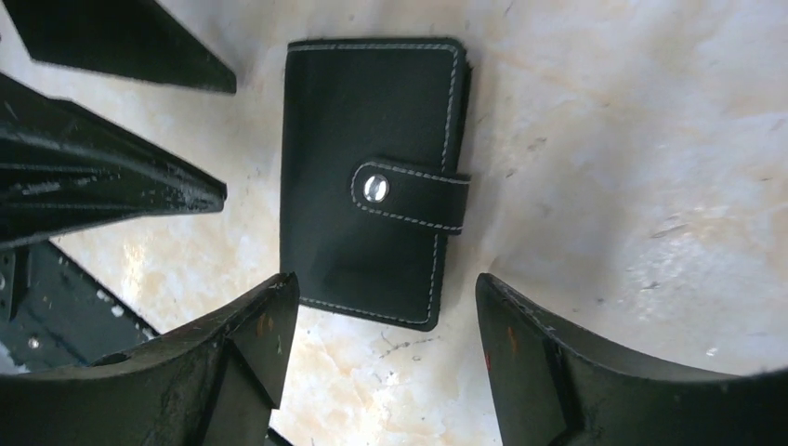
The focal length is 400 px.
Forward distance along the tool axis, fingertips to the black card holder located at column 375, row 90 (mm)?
48 mm.
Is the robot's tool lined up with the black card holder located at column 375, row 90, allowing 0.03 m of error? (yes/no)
No.
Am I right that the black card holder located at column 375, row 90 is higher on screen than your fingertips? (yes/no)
Yes.
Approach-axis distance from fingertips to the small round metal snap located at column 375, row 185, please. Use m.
0.024 m.
